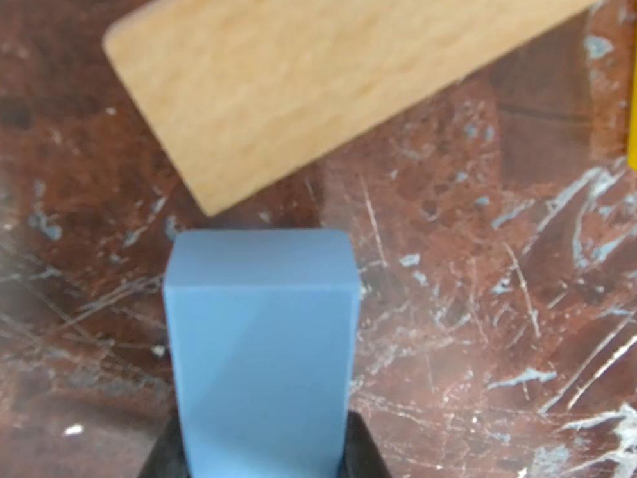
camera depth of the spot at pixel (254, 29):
0.047m.
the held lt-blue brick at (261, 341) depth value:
0.068m.
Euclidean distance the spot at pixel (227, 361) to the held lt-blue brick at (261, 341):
0.007m.
